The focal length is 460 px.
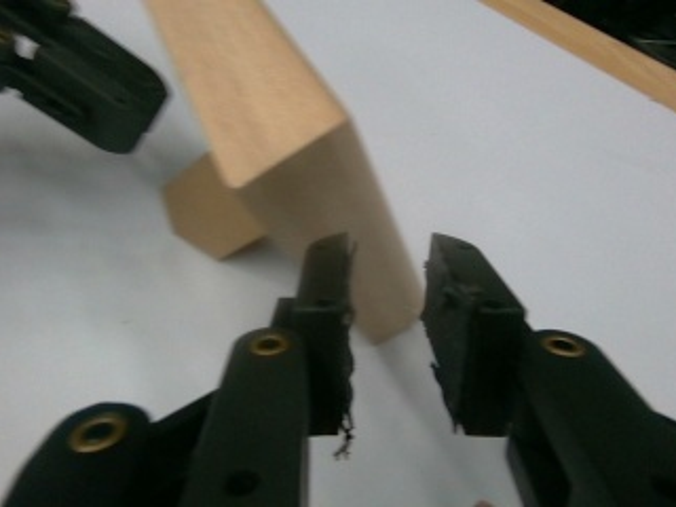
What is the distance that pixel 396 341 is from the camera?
0.195m

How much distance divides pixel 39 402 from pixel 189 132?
0.533 ft

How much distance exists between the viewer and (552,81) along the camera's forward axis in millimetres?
324

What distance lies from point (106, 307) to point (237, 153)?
13.7cm

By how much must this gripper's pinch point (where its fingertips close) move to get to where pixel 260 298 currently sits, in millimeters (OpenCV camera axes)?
(-44, 14, 92)

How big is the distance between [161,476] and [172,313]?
0.143 metres

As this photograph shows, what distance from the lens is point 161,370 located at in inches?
7.18

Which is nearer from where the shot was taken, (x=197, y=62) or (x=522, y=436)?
(x=522, y=436)

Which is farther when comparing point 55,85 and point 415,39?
point 415,39

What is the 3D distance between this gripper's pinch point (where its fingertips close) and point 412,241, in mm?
120

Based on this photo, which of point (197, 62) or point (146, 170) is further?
point (146, 170)

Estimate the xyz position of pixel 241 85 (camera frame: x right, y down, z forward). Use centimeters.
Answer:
(-2.2, -3.8, 10.4)

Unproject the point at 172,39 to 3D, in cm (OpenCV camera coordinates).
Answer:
(-4.3, -5.6, 11.9)

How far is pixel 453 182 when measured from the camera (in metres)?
0.255

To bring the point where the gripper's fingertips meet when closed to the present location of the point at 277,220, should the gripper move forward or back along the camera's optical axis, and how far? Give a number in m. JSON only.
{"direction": "back", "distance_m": 0.021}

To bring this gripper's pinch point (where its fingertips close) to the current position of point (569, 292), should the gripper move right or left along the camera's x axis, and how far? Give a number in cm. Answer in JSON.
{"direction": "right", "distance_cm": 9.9}

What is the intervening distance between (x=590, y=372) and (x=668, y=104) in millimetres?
386

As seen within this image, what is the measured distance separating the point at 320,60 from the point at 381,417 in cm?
25.1

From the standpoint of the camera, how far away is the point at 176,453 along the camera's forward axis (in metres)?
0.066

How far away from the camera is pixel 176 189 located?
213 mm

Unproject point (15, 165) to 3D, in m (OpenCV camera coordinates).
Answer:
(-0.173, -0.047, 0.246)

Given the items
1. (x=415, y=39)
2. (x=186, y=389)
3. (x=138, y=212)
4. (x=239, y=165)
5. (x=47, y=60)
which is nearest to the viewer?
(x=239, y=165)

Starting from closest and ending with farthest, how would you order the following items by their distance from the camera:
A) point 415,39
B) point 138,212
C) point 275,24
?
point 275,24, point 138,212, point 415,39

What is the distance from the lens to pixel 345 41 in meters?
0.343

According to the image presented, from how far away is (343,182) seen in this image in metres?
0.105

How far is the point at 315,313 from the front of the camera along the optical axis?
0.243 ft

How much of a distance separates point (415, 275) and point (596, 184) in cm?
15.7
